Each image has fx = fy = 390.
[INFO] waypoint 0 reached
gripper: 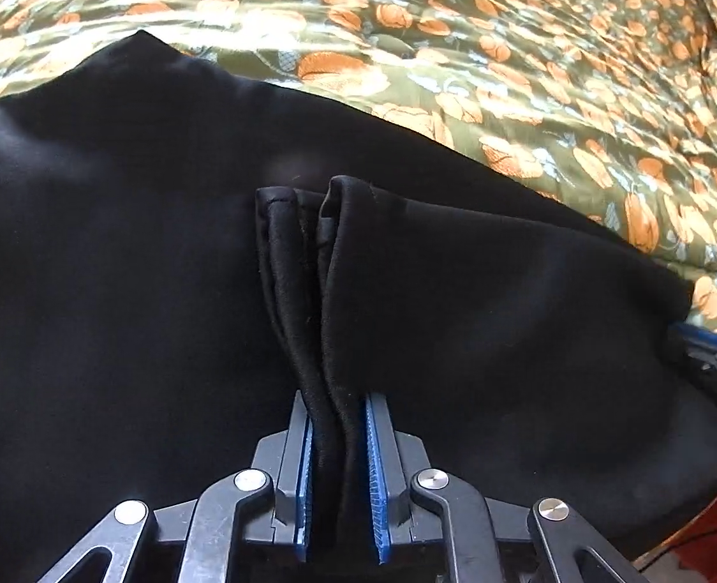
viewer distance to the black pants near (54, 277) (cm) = 10.8
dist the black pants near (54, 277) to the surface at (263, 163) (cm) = 9.0
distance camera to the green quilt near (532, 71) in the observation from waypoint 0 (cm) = 32.0
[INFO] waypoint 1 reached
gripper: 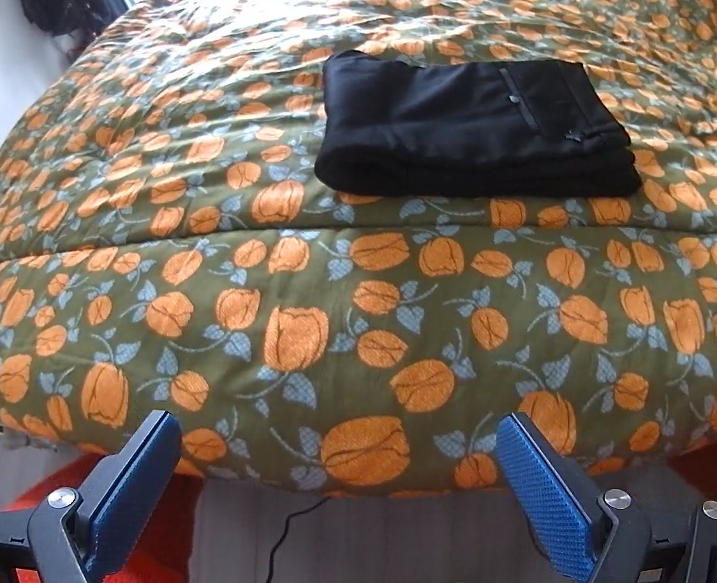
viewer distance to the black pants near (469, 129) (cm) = 33.5
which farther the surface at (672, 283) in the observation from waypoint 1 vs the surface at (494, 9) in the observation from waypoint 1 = surface at (494, 9) in the observation from waypoint 1
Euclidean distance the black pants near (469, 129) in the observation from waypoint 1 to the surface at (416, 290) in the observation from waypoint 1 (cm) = 17.1
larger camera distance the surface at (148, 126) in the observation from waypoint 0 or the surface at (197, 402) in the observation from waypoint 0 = surface at (148, 126) in the observation from waypoint 0
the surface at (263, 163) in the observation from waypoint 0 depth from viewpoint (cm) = 14.5
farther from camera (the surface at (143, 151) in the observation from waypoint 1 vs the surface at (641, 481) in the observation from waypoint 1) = surface at (641, 481) in the observation from waypoint 1
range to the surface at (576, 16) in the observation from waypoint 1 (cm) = 59.9
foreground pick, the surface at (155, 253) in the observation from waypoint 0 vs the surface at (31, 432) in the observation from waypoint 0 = surface at (31, 432) in the observation from waypoint 0
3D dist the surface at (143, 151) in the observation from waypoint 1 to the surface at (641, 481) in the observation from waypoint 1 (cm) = 103.7
